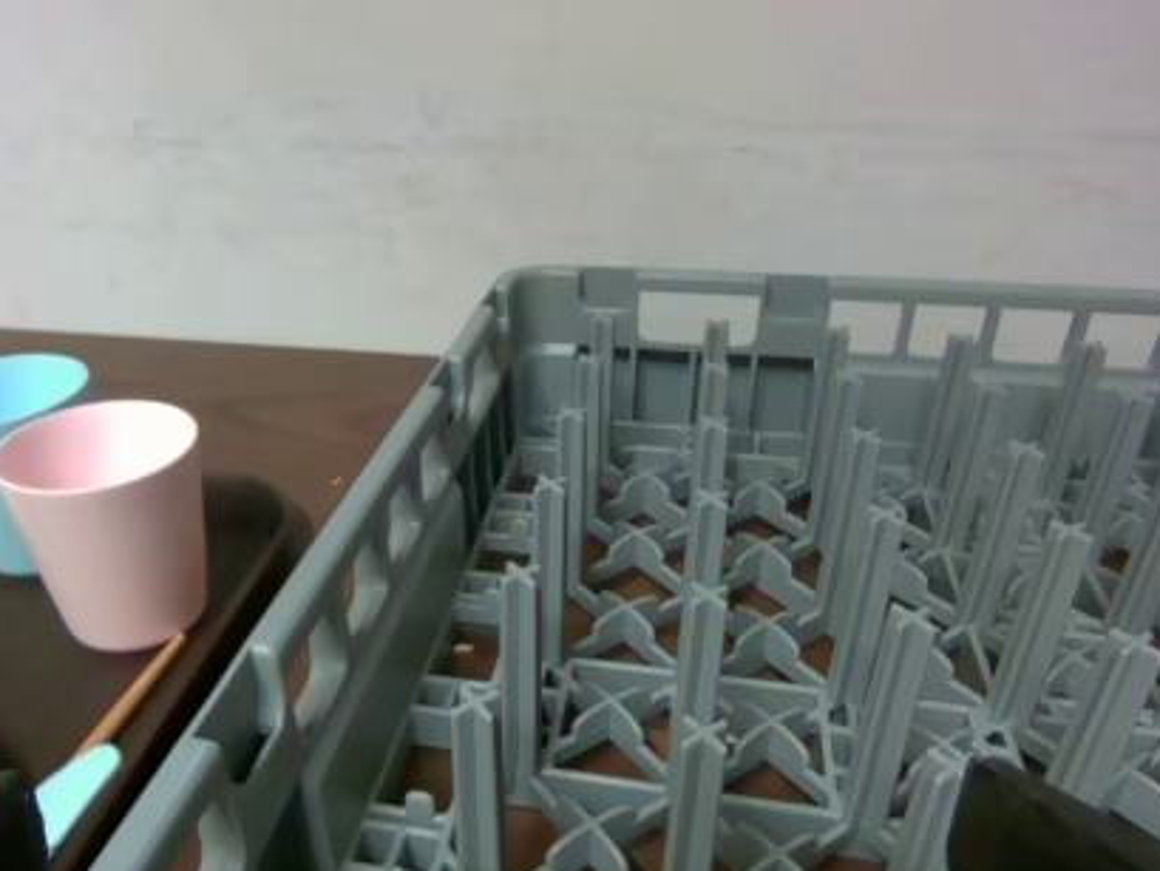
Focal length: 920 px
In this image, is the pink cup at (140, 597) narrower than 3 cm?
no

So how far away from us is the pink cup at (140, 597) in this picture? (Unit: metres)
0.358 m

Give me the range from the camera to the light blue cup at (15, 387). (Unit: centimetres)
42.4 cm

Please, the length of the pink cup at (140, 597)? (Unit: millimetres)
101 mm

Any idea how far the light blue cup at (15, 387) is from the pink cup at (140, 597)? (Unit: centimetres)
13.9 cm

